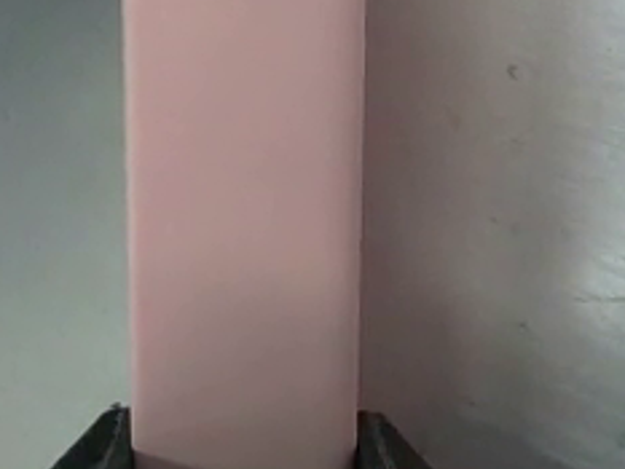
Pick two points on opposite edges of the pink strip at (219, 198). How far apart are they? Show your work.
Real size: about 2.7 cm
Edges: (127, 198), (360, 198)
Apparent size = 360 - 127 = 233 px
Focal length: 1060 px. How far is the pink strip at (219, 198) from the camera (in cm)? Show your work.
Distance from the camera = focal length * real size / apparent size = 1060 * 2.7 / 233 = 12.3 cm
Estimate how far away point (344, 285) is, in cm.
12.3
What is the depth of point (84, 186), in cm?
19.9
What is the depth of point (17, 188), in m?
0.212
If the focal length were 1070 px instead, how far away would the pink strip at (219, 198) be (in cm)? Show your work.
Distance from the camera = focal length * real size / apparent size = 1070 * 2.7 / 233 = 12.4 cm
